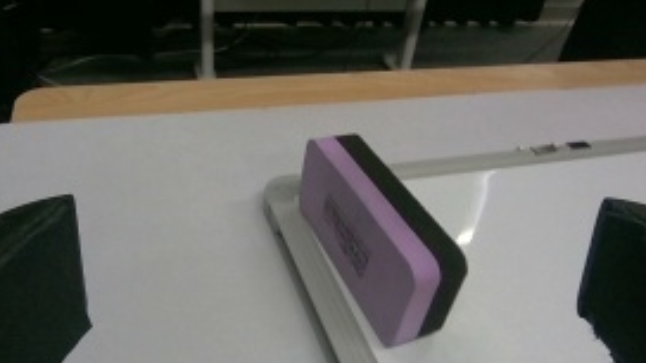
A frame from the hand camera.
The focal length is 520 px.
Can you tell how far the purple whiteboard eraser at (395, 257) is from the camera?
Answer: 8.5 in or so.
